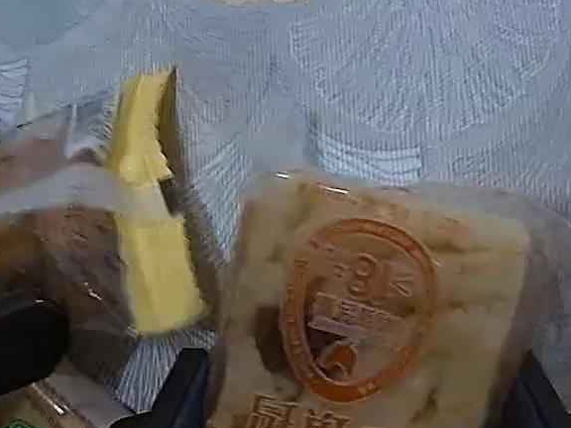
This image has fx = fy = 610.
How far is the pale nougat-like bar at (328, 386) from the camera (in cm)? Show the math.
Actual span ≈ 4.6 cm
Endpoints: (220, 364), (495, 422)
Span in pixels = √((495 - 220)² + (422 - 364)²) = 281 px
Distance = focal length · actual span / span in pixels = 610 · 4.6 / 281 = 10.0 cm
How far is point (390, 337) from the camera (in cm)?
9.3
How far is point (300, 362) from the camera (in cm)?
9.5
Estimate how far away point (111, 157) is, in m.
0.115
